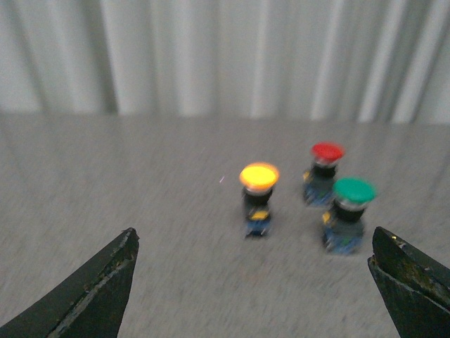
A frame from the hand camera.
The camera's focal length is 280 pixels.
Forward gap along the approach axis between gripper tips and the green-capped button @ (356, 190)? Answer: 144 mm
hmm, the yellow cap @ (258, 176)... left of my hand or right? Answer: right
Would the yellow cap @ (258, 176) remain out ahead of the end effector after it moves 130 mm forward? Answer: yes
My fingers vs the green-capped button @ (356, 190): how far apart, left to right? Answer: right: 117 mm
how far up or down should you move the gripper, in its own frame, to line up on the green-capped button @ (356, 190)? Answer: down: 78 mm
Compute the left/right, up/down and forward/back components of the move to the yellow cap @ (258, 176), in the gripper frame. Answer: right: 26 mm, then down: 80 mm, then forward: 174 mm
